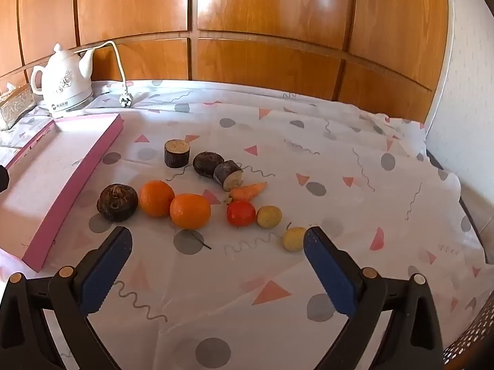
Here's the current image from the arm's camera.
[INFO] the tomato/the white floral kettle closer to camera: the tomato
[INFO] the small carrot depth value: 238 mm
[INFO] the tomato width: 30 mm
